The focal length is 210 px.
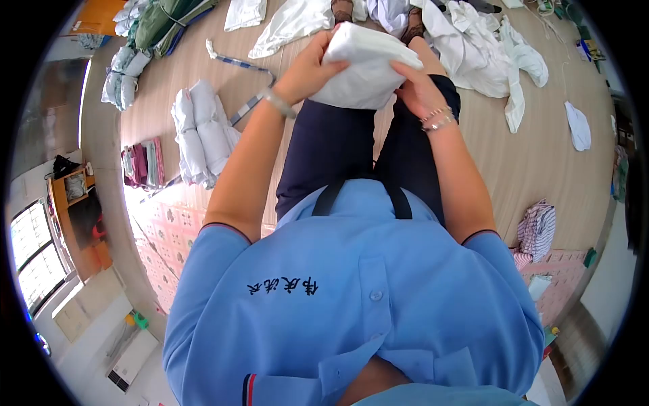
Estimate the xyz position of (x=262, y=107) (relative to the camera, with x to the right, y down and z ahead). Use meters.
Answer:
(-0.091, -0.135, 0.261)

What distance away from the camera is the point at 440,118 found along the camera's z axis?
0.293 metres

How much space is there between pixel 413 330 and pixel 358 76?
0.340 m

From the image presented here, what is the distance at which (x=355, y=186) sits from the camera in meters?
0.348

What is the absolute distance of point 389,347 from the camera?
129 millimetres

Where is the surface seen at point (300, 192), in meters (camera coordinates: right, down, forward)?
(-0.053, -0.021, 0.414)

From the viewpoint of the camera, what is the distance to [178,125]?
1.916 feet

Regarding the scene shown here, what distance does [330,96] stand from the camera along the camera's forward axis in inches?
12.51

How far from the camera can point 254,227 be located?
0.311m

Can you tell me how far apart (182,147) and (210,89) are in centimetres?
24.5

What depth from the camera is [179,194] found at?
2.885 feet

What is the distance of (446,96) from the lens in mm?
363

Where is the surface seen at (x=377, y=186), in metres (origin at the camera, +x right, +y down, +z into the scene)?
(0.088, -0.029, 0.354)

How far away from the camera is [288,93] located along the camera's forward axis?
0.245 metres
